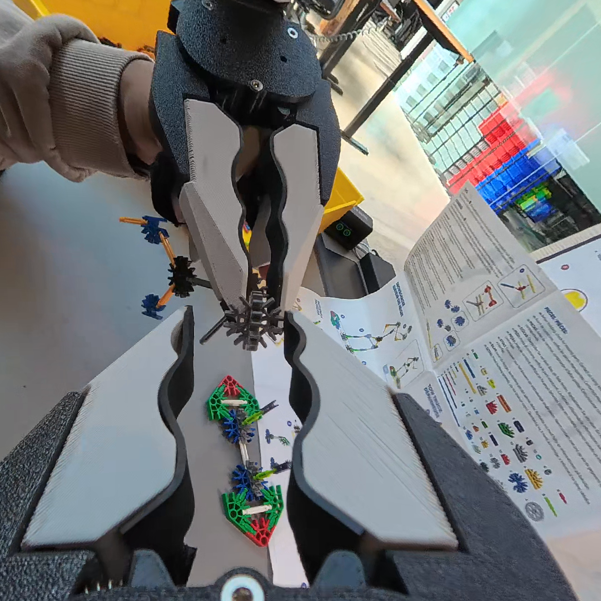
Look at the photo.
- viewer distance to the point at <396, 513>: 6.6 cm
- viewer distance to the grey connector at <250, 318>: 14.9 cm
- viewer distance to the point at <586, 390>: 36.0 cm
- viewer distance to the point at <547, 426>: 36.9 cm
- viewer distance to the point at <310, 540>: 7.0 cm
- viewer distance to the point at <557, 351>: 38.3 cm
